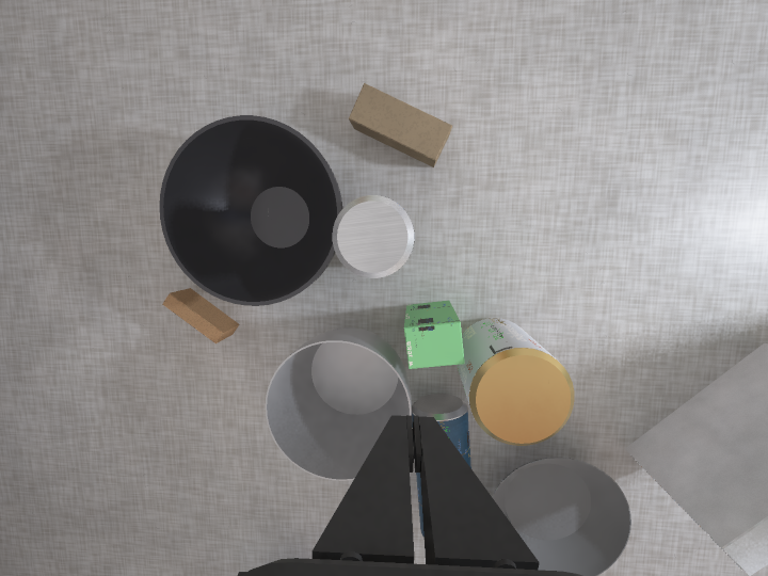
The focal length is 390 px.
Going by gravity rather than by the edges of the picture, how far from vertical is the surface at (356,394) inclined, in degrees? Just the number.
90
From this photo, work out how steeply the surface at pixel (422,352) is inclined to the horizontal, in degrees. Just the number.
0
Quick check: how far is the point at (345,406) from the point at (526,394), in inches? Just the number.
7.7
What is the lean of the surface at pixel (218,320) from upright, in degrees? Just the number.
0
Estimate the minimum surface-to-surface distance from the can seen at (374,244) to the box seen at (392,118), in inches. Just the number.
2.0
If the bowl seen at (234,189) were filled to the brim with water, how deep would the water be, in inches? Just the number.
2.8
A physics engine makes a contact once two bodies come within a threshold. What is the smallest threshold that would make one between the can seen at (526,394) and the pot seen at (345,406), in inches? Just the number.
1.7
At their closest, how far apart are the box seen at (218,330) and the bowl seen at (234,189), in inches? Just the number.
1.9
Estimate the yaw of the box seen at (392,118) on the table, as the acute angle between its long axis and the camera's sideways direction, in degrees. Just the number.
26
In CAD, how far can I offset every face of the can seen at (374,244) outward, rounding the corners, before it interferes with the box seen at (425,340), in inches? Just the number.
1.7
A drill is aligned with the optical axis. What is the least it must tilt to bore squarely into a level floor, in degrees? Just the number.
9
